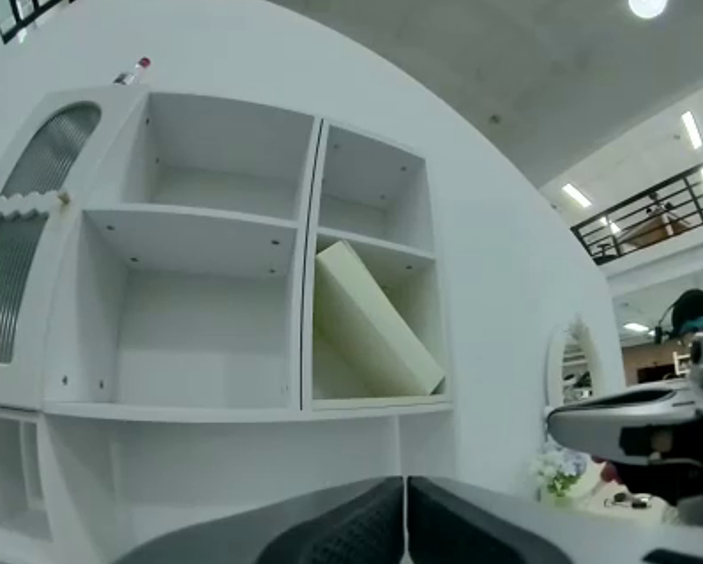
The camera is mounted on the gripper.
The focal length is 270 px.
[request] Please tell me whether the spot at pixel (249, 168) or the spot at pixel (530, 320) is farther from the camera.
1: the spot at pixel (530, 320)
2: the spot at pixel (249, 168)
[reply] 1
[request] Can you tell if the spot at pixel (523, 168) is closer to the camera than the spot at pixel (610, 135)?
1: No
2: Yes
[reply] 1
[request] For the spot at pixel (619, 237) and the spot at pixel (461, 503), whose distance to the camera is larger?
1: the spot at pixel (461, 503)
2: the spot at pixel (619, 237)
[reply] 2
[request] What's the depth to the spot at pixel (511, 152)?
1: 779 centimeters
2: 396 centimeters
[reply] 2
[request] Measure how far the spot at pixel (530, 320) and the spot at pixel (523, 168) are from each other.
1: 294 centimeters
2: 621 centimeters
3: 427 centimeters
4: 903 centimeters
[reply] 3
